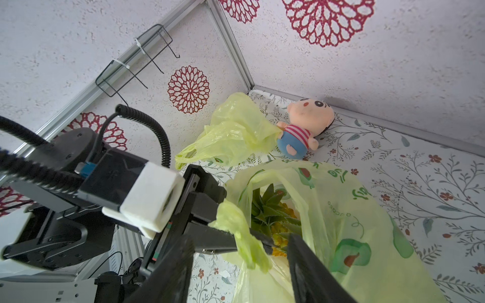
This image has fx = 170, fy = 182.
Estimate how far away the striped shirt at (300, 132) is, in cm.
45.3
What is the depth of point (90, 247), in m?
0.199
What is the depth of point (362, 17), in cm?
33.7
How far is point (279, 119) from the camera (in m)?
0.610
